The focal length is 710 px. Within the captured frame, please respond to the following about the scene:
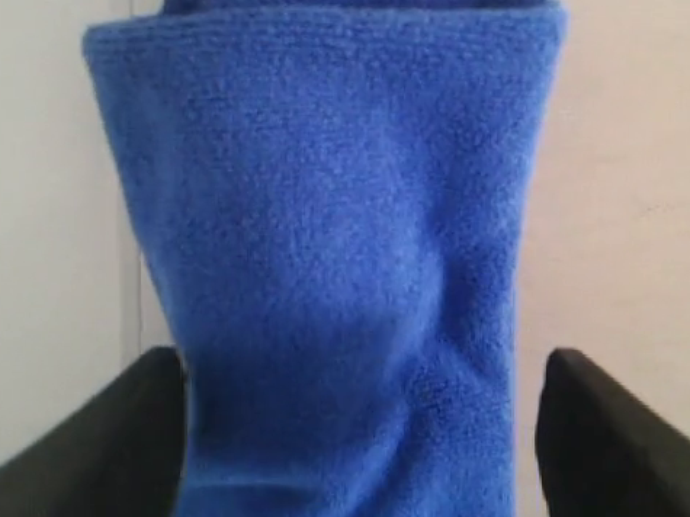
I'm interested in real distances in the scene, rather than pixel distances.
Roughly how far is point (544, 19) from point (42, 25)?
0.098m

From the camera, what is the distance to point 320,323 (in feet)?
0.421

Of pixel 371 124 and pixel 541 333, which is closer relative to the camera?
pixel 371 124

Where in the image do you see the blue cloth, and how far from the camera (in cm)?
[345, 179], 12.0 cm

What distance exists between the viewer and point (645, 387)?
0.171 m

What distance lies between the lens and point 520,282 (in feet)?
0.534

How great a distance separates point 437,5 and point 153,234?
0.063m

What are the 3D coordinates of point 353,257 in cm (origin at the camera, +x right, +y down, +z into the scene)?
(0.2, 0.0, 12.5)

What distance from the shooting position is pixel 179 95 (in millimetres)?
114

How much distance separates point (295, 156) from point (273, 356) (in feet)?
0.121

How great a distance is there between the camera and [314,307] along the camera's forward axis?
0.417 feet

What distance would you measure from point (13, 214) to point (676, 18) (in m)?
0.145

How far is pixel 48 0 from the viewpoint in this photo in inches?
5.58

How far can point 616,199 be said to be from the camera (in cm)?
15.6

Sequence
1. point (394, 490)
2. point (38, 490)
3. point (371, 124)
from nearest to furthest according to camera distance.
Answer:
point (38, 490), point (371, 124), point (394, 490)

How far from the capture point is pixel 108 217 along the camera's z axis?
0.156 m

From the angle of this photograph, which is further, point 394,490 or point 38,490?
point 394,490

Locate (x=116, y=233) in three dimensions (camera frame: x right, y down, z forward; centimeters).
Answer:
(-4.9, -0.6, 15.7)
